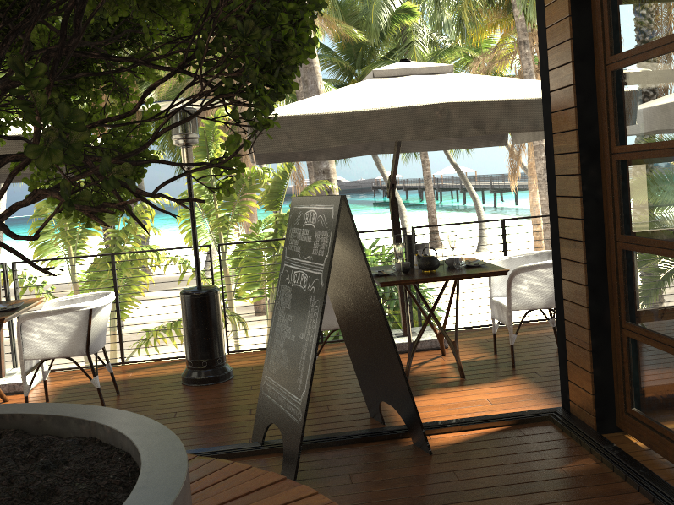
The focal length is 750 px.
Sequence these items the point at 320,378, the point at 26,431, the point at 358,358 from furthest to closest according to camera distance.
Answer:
the point at 320,378
the point at 358,358
the point at 26,431

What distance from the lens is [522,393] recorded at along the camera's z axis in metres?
4.86

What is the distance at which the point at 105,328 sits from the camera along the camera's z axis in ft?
17.7

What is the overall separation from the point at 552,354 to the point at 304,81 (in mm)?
8028

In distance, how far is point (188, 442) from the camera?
4.47 metres

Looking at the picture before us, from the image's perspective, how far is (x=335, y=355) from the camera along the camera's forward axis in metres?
6.36

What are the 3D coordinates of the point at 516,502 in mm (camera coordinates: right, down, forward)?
(783, 1093, 3316)

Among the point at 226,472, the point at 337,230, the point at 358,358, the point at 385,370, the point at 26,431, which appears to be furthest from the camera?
the point at 358,358

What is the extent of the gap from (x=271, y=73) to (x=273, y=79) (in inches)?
1.4

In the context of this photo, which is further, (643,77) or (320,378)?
(320,378)

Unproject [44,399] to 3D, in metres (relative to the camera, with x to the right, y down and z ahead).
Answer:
(-2.21, 1.10, 5.71)

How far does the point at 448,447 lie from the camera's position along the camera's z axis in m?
4.03

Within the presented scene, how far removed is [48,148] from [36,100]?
57 mm

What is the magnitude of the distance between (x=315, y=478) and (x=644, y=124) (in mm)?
2334

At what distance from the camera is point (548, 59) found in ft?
13.6

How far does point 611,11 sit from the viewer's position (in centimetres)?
367

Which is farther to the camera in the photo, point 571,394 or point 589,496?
point 571,394

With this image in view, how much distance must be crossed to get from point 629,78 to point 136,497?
3020 mm

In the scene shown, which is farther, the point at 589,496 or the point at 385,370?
the point at 385,370

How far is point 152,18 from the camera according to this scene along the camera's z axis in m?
1.84

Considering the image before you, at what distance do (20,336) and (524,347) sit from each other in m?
3.79

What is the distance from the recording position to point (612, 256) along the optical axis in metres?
3.89

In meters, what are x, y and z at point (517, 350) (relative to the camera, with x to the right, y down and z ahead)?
(1.44, 0.78, 6.02)
